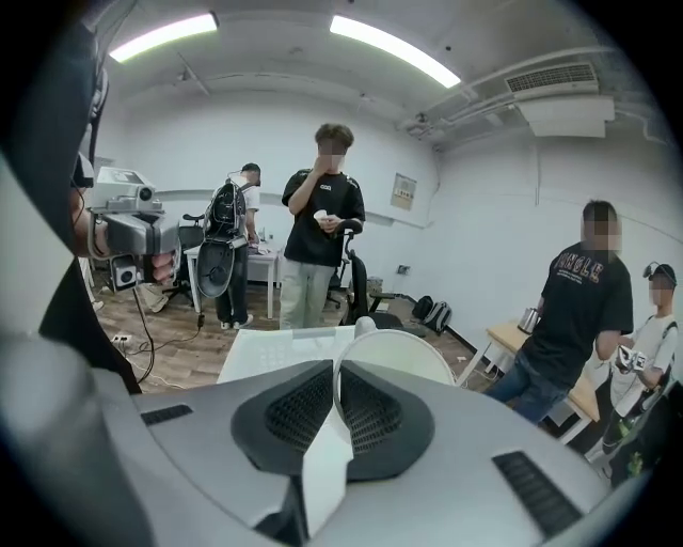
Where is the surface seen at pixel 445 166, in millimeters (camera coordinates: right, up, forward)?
(1951, 2084, 2298)

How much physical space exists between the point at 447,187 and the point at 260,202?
10.198 feet

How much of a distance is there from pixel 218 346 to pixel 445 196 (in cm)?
385.5

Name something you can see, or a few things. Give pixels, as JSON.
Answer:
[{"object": "cup", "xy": [400, 358]}]

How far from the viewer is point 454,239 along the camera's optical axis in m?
2.275

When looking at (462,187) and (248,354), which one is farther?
(462,187)

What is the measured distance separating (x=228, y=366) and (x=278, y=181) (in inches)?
92.94

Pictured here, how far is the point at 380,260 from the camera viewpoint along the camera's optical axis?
291.0 centimetres

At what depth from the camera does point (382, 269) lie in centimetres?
299.5

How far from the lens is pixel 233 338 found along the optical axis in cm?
139.3

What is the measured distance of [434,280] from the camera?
8.602 ft

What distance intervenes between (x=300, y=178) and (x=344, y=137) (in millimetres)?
373

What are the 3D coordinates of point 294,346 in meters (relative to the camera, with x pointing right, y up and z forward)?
(-0.154, -0.229, 0.516)

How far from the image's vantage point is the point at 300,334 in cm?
57.6

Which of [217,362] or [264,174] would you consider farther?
[264,174]

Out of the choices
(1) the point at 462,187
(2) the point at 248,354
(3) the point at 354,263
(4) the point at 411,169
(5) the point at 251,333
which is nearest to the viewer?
(2) the point at 248,354

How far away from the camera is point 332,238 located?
1039 mm

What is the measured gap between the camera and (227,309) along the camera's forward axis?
1474mm
